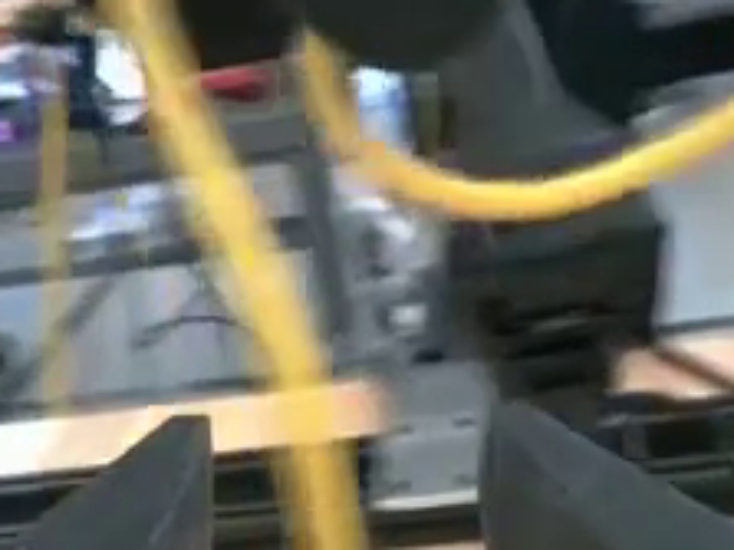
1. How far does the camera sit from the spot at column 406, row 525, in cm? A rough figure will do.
Around 47cm.
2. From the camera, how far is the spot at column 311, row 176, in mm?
The spot at column 311, row 176 sits about 2075mm away.
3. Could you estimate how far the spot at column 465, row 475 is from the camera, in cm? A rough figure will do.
The camera is 48cm from the spot at column 465, row 475.
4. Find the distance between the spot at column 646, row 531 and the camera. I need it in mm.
The depth is 77mm.
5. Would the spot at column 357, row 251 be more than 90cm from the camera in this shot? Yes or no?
yes
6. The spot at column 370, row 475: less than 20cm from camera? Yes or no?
no
